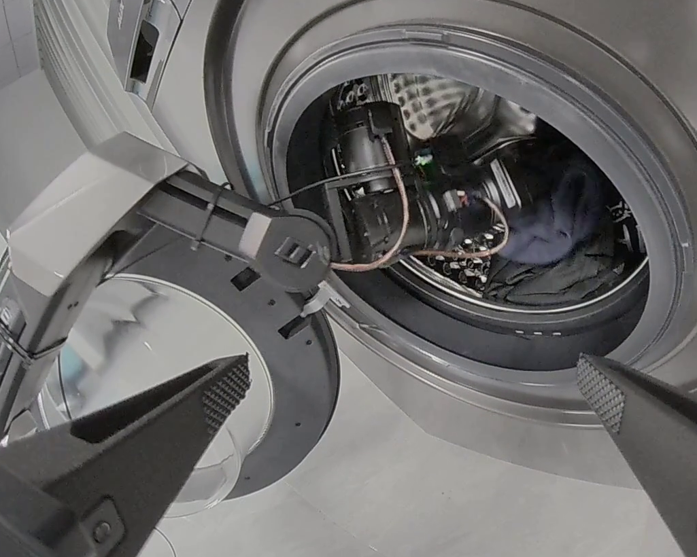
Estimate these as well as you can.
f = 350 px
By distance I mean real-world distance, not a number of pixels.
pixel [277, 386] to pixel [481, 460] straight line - 40cm.
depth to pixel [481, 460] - 59cm.
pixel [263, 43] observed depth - 20cm.
